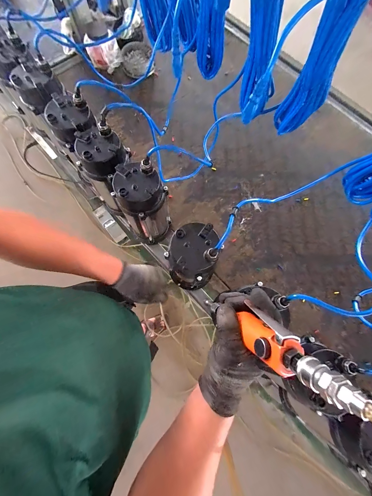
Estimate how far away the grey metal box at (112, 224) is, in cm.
146.1
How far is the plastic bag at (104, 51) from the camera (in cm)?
85.9
